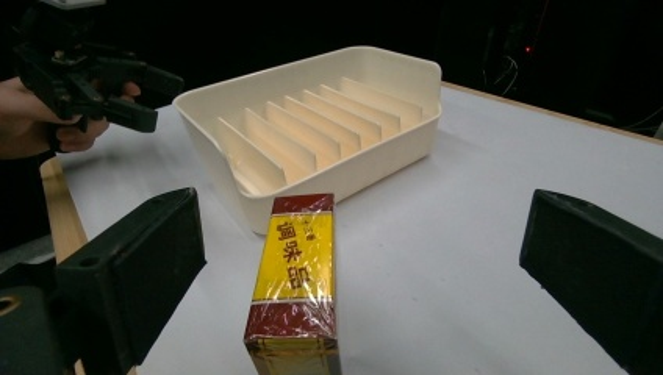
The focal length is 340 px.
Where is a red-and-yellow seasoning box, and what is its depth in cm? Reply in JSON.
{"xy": [291, 339], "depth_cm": 8.3}
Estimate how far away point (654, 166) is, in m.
0.33
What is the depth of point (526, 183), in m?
0.32
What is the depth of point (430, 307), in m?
0.23
